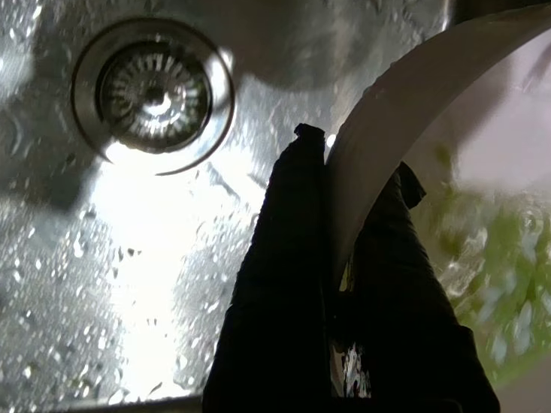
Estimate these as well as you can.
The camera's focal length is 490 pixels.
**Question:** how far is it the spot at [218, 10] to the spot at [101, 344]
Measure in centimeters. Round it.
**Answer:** Approx. 30 cm.

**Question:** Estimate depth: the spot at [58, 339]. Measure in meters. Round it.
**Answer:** Approx. 0.42 m.

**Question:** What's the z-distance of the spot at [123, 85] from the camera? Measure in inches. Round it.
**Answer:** Approx. 15 in.

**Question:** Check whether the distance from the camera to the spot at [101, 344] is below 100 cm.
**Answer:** Yes.

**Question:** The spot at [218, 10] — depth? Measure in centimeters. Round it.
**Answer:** Approx. 37 cm.

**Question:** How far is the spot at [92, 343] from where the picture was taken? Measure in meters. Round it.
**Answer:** Approx. 0.43 m.

